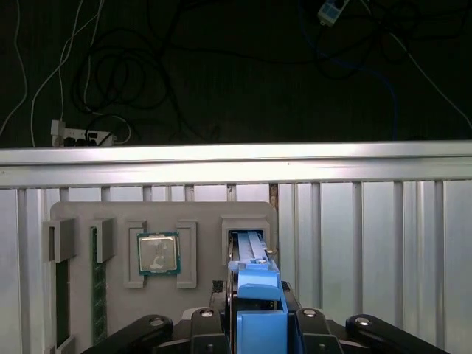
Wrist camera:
1. The processor chip width? Round it. Say it as you would aloud.
four centimetres
2. At what distance from the camera does the grey holder block at pixel <186, 228> appear? Round it. Say it as you would aloud.
twenty-six centimetres
